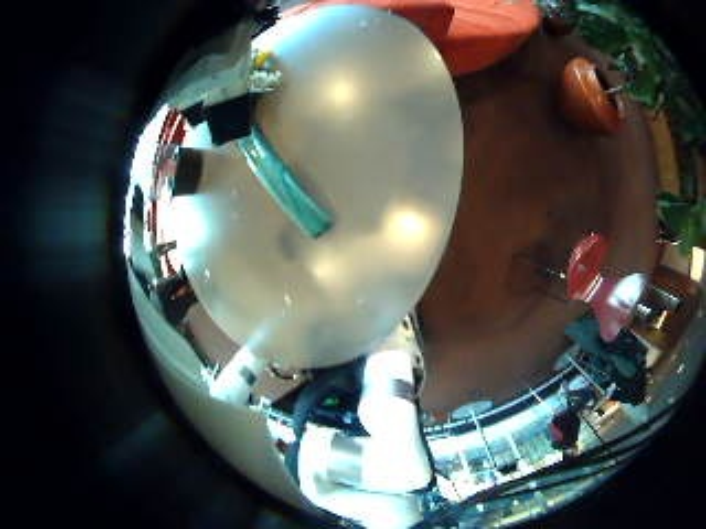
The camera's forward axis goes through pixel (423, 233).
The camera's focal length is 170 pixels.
[request] Which one is deeper in the image, the surface at 541,177 or the surface at 411,208?
[reply] the surface at 541,177
[request] Not the pixel distance, the real one: how far is the surface at 546,104 from the surface at 384,228?
[reply] around 165.1 cm
[request] Guess how far the surface at 448,252 is from the lens.
[reply] around 104.7 cm
[request] Is the camera closer to the surface at 384,228 than to the surface at 407,351? Reply YES or NO.
[reply] YES
